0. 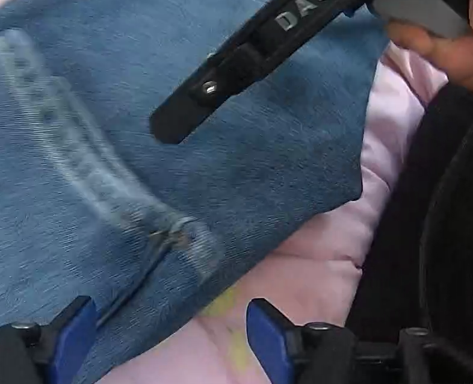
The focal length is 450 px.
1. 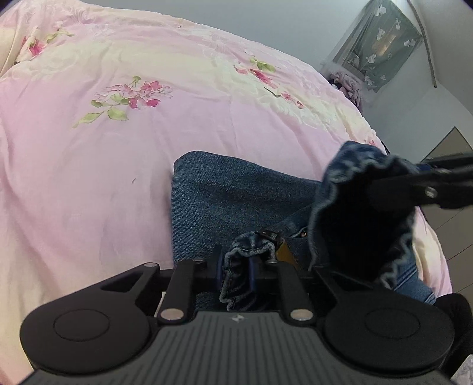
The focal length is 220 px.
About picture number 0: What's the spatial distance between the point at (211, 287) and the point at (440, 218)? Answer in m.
0.151
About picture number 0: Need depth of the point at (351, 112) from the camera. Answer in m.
0.268
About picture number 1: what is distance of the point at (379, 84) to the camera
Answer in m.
2.004
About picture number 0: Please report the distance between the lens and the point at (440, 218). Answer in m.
0.257
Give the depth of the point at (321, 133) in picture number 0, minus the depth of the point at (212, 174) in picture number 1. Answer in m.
0.054
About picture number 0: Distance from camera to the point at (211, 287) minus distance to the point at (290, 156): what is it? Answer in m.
-0.035
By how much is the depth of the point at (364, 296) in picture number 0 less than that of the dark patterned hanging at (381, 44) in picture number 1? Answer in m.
1.304
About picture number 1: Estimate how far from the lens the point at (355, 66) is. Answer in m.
1.847
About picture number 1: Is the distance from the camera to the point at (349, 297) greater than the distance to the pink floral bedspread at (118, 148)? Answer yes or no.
no
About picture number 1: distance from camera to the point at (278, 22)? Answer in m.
1.412
